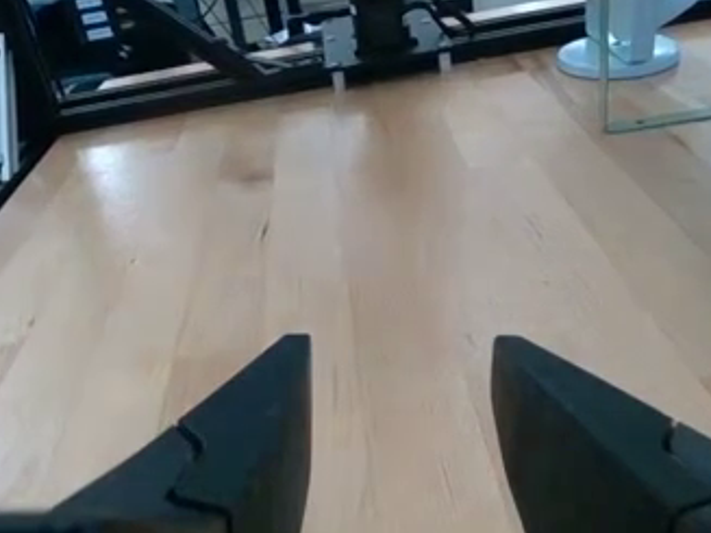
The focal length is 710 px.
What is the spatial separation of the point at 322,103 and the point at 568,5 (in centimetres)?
29.6

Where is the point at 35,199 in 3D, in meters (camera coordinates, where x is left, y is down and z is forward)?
(0.266, -0.056, 0.580)

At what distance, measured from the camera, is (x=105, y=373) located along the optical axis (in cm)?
36.3

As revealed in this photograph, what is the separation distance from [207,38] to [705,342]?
56.4 cm

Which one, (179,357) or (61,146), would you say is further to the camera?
(61,146)

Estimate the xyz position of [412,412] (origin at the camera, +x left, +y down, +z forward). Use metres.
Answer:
(-0.024, 0.062, 0.304)

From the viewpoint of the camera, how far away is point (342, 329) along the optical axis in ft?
1.19

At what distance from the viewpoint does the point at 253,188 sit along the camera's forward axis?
530 millimetres

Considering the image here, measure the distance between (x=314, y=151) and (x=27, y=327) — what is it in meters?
0.26

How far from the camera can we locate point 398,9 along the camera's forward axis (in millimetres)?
677

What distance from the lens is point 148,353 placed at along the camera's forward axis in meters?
0.37

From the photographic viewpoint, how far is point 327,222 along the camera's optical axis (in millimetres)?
464

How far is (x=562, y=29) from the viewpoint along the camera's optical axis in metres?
0.70

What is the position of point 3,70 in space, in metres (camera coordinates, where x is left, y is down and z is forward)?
(0.335, -0.186, 0.658)

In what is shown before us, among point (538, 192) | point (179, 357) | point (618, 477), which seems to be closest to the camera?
point (618, 477)

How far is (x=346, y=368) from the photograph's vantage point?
0.34 m

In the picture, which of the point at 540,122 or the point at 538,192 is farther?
the point at 540,122

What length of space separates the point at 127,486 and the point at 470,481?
226 mm

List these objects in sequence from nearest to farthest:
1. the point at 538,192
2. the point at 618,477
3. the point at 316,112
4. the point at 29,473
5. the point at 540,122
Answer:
the point at 618,477
the point at 29,473
the point at 538,192
the point at 540,122
the point at 316,112

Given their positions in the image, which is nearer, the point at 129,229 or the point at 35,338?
the point at 35,338

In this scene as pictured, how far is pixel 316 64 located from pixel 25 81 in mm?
290

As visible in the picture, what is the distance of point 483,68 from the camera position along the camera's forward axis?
67.9 centimetres

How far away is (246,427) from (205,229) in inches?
16.60
